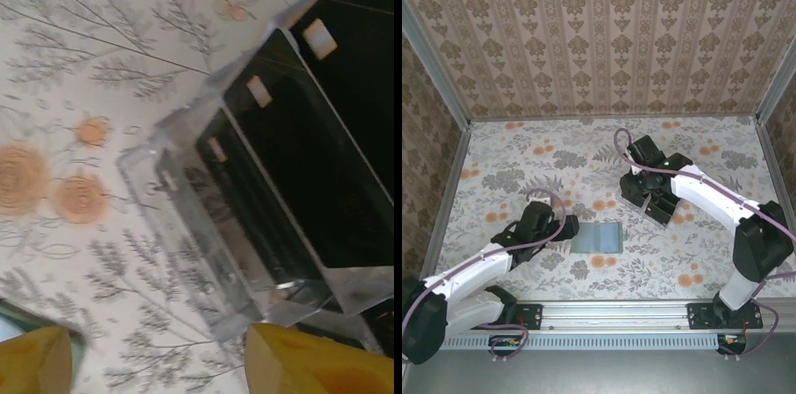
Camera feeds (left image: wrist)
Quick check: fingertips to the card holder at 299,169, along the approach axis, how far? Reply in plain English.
That'd be 6.7cm.
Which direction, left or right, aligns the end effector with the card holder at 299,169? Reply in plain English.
Right, judging by the image.
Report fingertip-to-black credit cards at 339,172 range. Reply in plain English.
8.3cm.
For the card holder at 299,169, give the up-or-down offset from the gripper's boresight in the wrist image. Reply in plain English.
Estimate: 1.5cm up.
